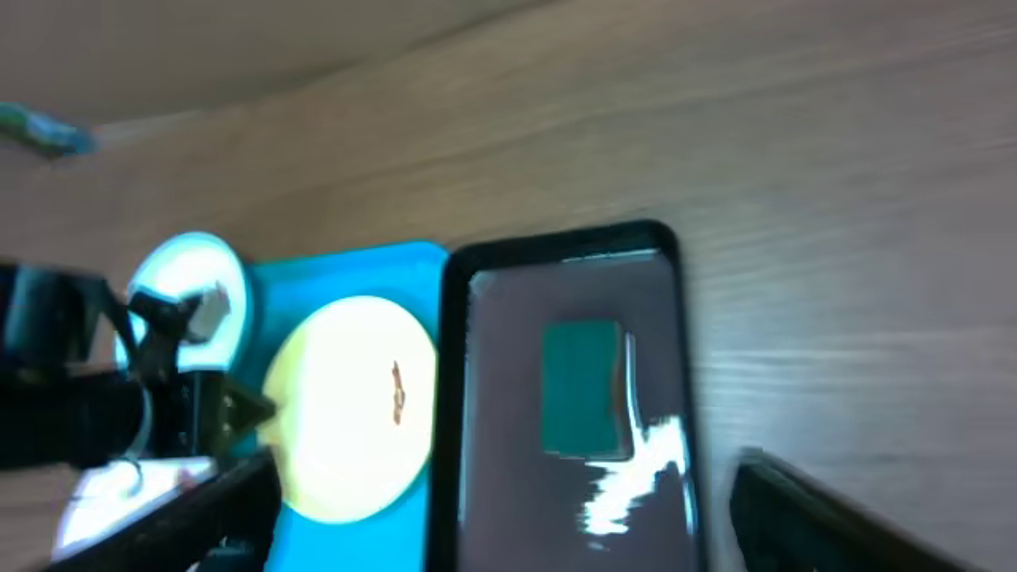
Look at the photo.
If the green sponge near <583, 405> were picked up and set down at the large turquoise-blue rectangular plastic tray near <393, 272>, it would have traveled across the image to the left.
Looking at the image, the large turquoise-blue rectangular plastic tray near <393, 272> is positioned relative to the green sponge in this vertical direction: up.
